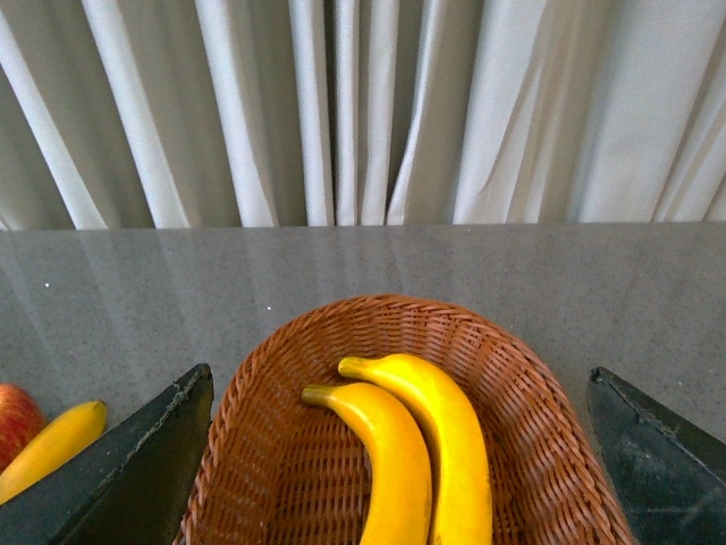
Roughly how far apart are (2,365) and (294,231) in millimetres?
374

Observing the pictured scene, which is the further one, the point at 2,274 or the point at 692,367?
the point at 2,274

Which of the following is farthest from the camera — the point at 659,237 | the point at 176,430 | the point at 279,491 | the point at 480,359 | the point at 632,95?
the point at 659,237

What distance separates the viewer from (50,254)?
2.030 ft

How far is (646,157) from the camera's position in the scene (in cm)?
58.6

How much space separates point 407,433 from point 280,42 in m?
0.496

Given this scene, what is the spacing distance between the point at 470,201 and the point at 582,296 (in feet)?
0.666

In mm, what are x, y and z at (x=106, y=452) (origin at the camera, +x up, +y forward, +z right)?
(-27, 70, -40)

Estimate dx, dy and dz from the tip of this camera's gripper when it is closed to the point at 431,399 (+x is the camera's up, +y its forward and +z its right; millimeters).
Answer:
(-65, 226, 42)

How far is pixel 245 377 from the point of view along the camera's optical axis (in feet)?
1.093

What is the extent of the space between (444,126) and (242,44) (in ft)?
0.888

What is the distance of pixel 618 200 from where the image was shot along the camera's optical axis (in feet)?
2.079

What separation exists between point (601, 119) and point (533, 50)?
152mm

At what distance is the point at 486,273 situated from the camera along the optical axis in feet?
1.854

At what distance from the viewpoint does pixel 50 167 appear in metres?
0.630

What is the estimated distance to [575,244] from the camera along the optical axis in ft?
2.042

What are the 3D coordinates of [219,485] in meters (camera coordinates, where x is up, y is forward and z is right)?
(-0.126, 0.272, -0.087)

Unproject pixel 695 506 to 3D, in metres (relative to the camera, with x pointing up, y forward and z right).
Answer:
(-0.036, 0.071, 0.053)

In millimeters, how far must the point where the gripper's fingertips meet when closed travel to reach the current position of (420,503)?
196

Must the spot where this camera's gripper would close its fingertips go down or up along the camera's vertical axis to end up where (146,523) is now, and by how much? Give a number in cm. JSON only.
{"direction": "down", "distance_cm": 1.9}

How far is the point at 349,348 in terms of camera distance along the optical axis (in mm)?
404

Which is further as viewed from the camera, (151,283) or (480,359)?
(151,283)

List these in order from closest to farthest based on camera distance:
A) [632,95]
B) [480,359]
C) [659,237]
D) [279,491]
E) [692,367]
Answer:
[279,491], [480,359], [692,367], [632,95], [659,237]

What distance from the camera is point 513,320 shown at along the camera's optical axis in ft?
1.594

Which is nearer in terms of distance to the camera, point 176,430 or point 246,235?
point 176,430

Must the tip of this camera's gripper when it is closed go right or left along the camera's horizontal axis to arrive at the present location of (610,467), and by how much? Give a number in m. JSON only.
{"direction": "right", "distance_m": 0.042}

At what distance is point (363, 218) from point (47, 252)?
0.448 metres
